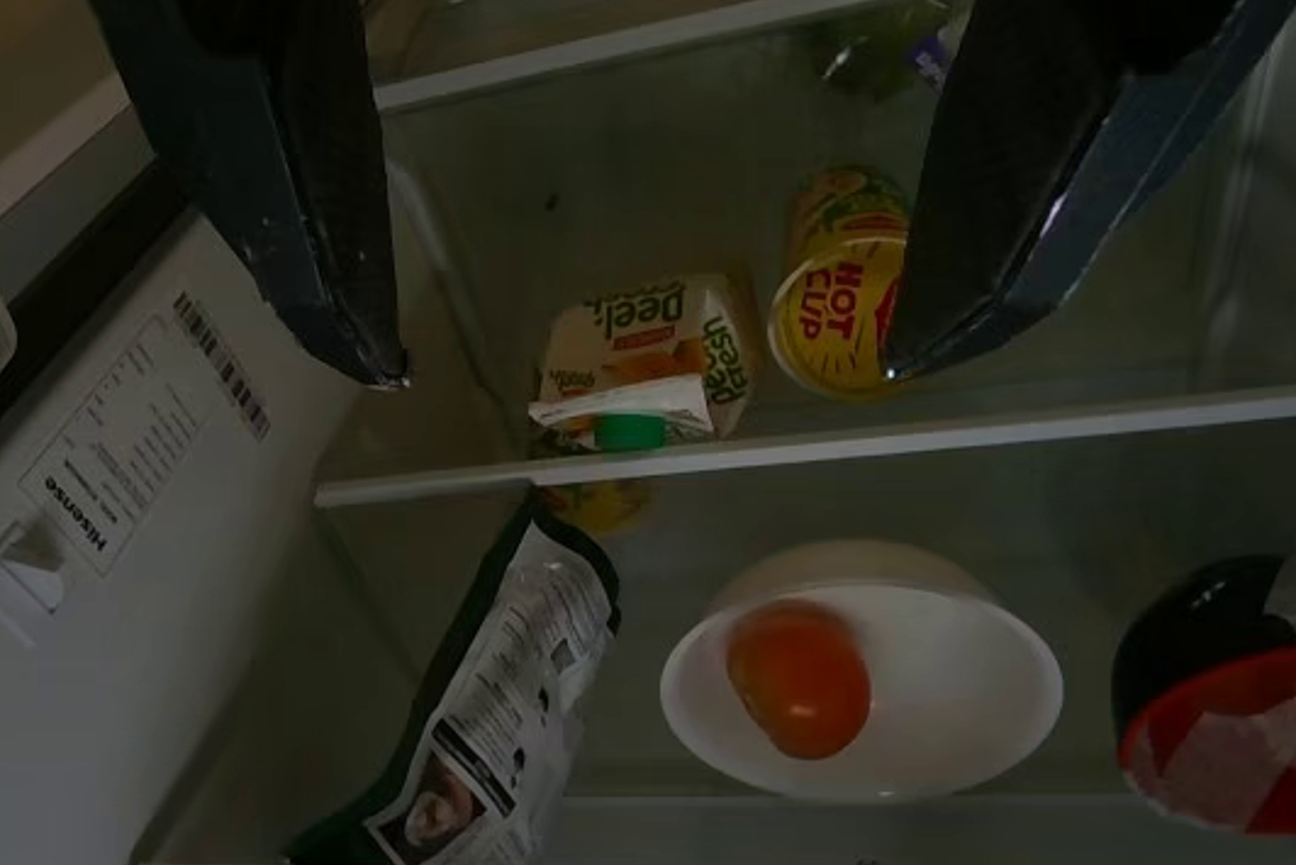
Q: If I poke the right side of the tomato seen at (797, 683), as seen in the image, does it move closer to the dark-green pouch?
[A] no
[B] yes
A: B
Q: To check whether a tray fits between them, you run a ruler from the dark-green pouch toward the tomato seen at (797, 683). Which way in the picture does it point, left or right?
[A] left
[B] right
A: B
Q: Does a leftward nudge carry the white bowl seen at (929, 698) away from the centre or toward the centre of the image?
[A] toward the centre
[B] away from the centre
A: A
